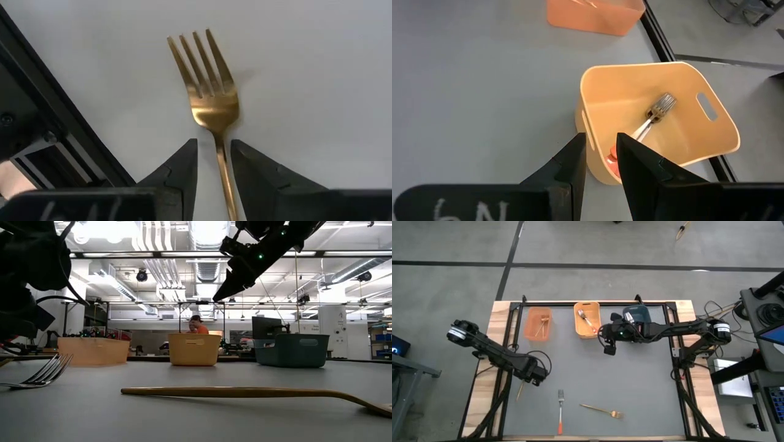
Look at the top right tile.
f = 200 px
Straight-line range from the fingertips to the orange-handled fork at pixel (652, 119): 22.9 cm.
To center on the yellow-orange bin at pixel (710, 132), the arm must translate right.
Ignoring sideways offset, the yellow-orange bin at pixel (710, 132) is ahead of the fingertips along the gripper's pointing direction by 16.2 cm.
